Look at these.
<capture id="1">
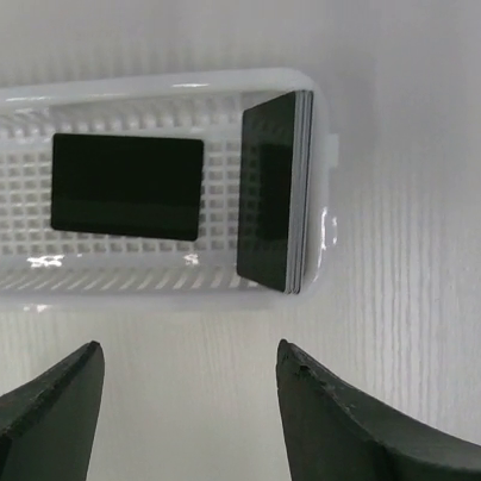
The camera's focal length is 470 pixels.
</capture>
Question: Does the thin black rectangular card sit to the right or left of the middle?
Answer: left

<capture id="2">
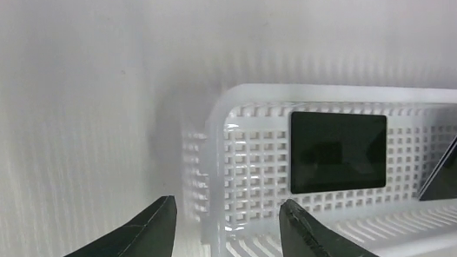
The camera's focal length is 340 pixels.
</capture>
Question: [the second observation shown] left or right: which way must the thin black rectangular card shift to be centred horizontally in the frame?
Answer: left

